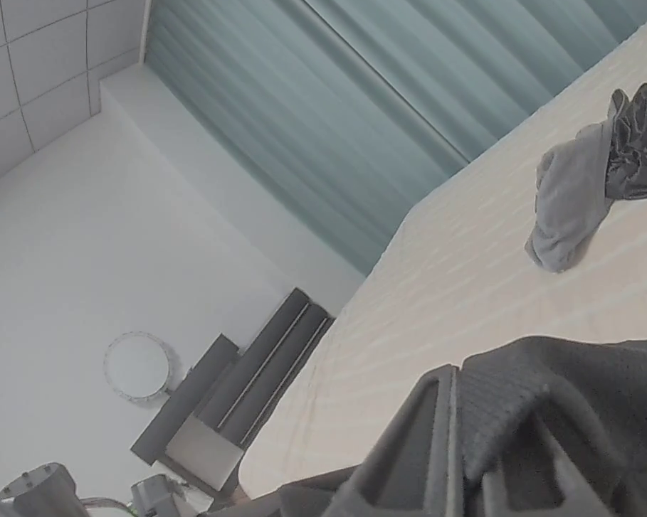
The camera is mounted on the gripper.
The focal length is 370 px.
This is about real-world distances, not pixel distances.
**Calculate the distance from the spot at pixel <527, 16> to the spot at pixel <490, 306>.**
Around 1299mm.

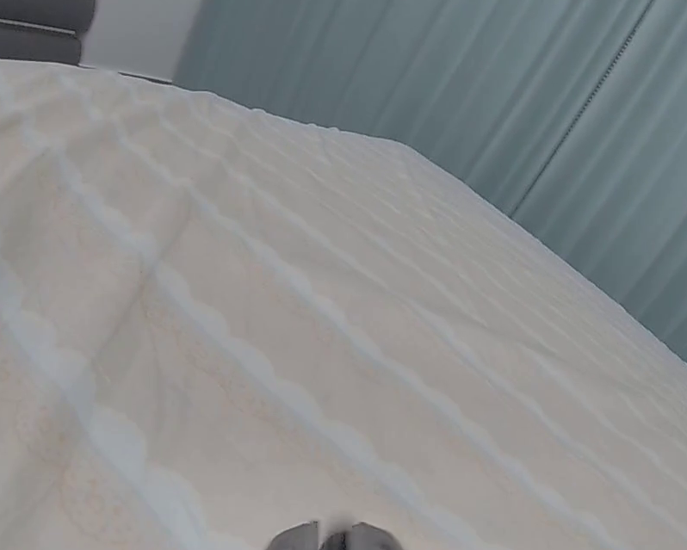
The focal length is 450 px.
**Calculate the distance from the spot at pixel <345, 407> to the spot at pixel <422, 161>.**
Around 938mm.

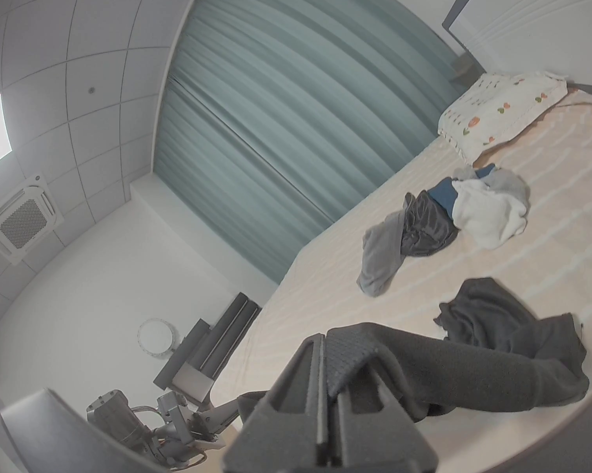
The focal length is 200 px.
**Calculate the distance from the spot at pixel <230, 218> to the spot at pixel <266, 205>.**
Around 710mm.

